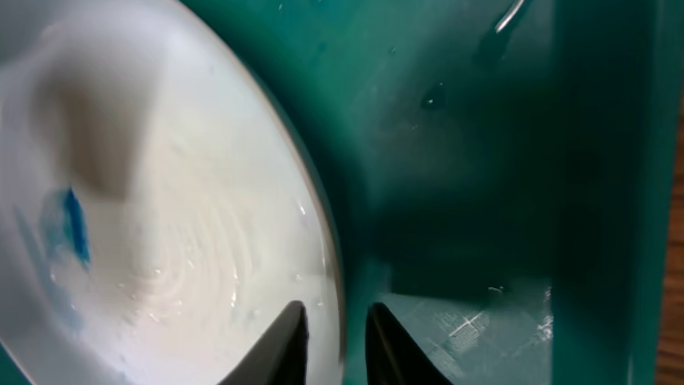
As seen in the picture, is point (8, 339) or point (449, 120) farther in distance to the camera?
point (8, 339)

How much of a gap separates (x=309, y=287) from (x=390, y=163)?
1.84 inches

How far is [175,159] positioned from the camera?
11.8 cm

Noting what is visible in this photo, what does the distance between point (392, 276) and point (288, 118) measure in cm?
5.4

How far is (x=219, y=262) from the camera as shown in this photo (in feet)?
0.403

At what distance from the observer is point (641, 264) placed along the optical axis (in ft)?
0.269

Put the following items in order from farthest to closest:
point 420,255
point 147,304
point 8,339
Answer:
point 8,339 > point 147,304 > point 420,255

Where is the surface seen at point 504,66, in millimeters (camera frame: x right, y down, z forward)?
(36, -28, 81)

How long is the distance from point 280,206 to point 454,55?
0.063m

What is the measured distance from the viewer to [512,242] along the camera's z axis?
0.297ft

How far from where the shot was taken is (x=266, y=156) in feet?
0.348

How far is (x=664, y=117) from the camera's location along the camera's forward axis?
0.074m

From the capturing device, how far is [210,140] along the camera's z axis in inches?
4.39

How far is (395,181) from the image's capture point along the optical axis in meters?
0.097

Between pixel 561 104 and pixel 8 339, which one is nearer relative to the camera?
pixel 561 104

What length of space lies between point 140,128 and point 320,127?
0.065m

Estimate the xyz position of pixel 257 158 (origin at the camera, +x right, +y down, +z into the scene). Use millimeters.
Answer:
(-25, -10, 107)

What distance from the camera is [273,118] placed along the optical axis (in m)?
0.103

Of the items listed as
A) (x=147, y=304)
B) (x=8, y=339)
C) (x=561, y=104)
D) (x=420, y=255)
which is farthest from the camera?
(x=8, y=339)

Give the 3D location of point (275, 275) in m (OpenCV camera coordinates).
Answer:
(-0.022, 0.027, 0.116)

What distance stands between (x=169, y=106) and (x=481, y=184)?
9.6cm

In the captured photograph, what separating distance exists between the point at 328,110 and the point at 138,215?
3.31 inches

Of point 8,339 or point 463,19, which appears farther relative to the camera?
point 8,339
